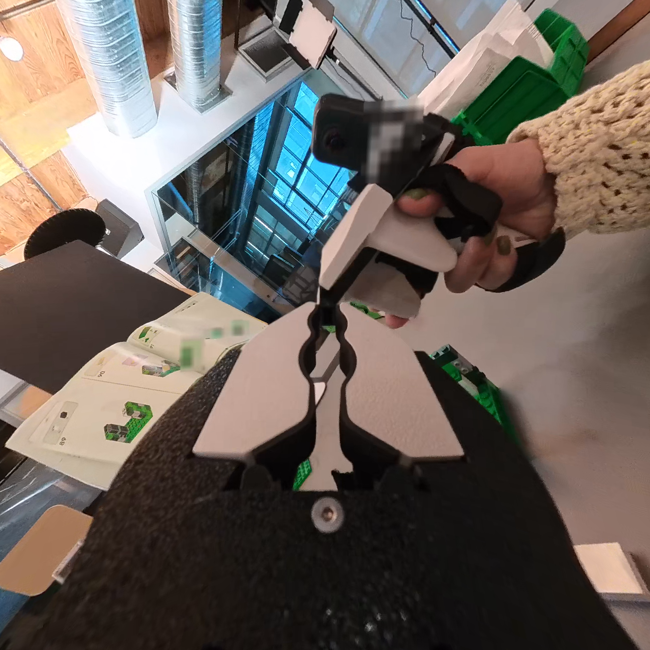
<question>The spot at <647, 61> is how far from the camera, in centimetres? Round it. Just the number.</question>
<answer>14</answer>
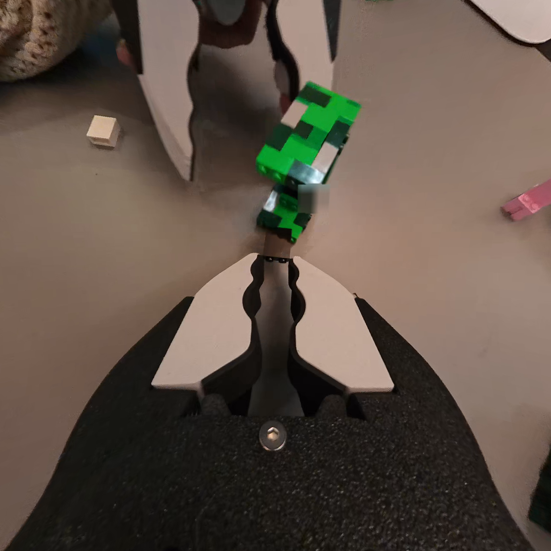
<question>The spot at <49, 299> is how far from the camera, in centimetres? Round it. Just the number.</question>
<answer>14</answer>
